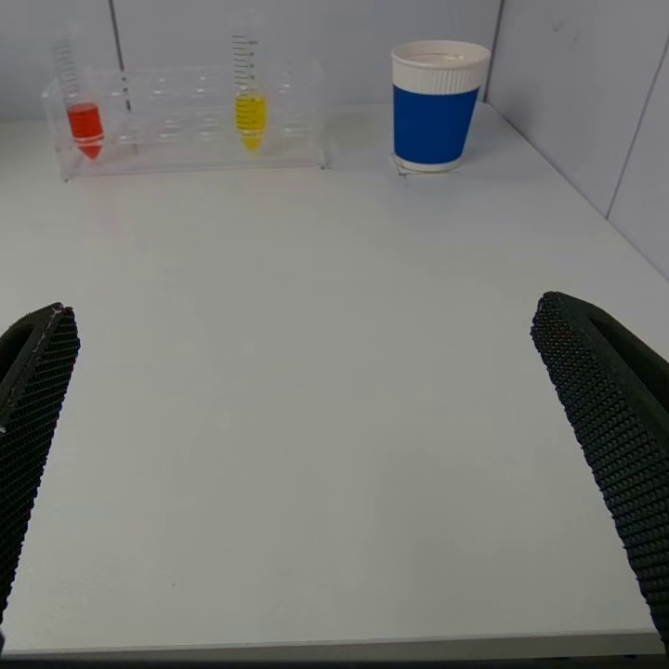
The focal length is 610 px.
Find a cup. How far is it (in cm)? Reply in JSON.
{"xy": [438, 66], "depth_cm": 45.8}
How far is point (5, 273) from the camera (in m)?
0.417
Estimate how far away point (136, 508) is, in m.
0.258
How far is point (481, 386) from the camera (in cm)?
30.9
